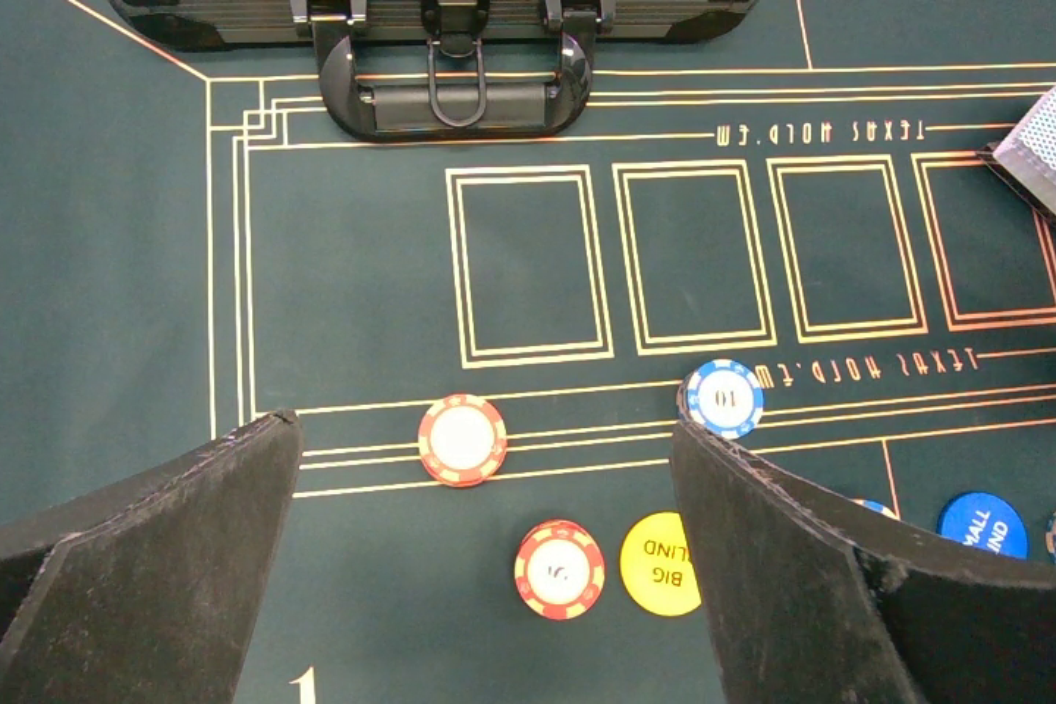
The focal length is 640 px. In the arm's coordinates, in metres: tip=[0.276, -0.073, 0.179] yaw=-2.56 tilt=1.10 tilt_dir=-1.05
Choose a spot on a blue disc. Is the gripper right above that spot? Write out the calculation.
Blue disc: at (980, 521)
Spot straight below the gripper: (455, 461)
Offset right in the picture ≈ 0.278 m
Offset up in the picture ≈ -0.027 m
Picture right, in the arm's axes = (cos(yaw), sin(yaw)) = (cos(-2.56), sin(-2.56)) = (-0.836, -0.549)
Picture up, in the arm's axes = (-sin(yaw), cos(yaw)) = (0.549, -0.836)
Move = offset right × picture right + offset up × picture up = 0.278 × (-0.836, -0.549) + (-0.027) × (0.549, -0.836) = (-0.247, -0.130) m
New position = tip + move = (0.276, -0.073) + (-0.247, -0.130) = (0.029, -0.203) m
Length of the move = √((-0.247)² + (-0.130)²) = 0.279 m
Lined up (within 0.02 m)? 0.279 ≥ 0.02, so no
